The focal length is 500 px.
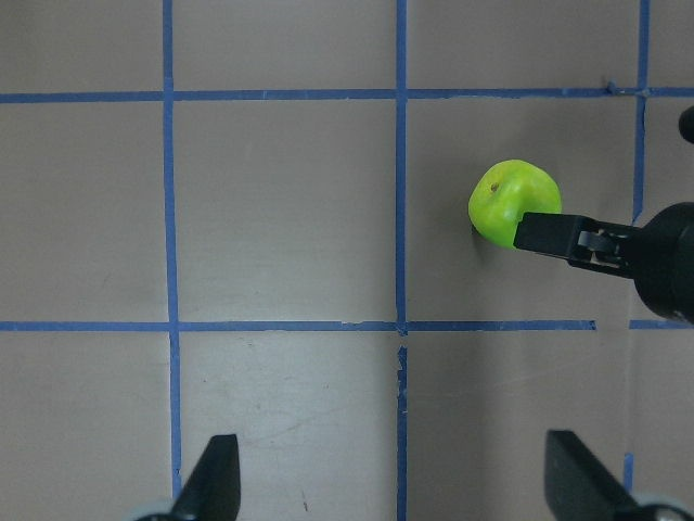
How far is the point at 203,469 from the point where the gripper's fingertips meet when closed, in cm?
6.1

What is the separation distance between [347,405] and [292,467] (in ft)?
0.294

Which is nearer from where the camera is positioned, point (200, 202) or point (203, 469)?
point (203, 469)

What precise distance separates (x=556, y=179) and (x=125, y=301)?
1.529 feet

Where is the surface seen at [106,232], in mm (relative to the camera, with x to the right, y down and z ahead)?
(-254, -31, 525)

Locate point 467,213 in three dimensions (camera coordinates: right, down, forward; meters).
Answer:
(0.122, -0.051, 0.519)

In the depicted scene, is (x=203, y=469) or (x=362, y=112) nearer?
(x=203, y=469)

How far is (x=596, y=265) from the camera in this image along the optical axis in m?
0.345

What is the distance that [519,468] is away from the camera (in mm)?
534

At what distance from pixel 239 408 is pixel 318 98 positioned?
33.5 centimetres

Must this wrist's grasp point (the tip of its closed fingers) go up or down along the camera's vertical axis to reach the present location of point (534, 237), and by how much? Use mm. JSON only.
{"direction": "up", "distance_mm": 76}

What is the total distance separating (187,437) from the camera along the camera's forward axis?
53.7 centimetres

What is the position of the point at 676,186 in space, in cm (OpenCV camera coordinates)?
(33.5, -7.8, 51.5)

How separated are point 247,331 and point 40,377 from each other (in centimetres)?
22.8

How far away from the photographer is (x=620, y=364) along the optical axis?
0.526 meters

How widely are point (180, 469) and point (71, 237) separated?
27.2 centimetres

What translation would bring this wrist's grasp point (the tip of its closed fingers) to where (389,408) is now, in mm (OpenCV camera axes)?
(30, 97, 372)

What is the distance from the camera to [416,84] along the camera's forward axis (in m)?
0.513

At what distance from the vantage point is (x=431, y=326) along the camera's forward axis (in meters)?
0.526

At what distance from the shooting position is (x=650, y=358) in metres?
0.525

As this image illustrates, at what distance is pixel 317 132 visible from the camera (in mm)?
517

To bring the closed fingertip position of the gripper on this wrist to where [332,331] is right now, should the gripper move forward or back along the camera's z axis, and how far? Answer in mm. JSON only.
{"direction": "forward", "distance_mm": 368}

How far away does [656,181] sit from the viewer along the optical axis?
515 millimetres

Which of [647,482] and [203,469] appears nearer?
[203,469]

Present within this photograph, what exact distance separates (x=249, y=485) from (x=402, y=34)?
498 mm
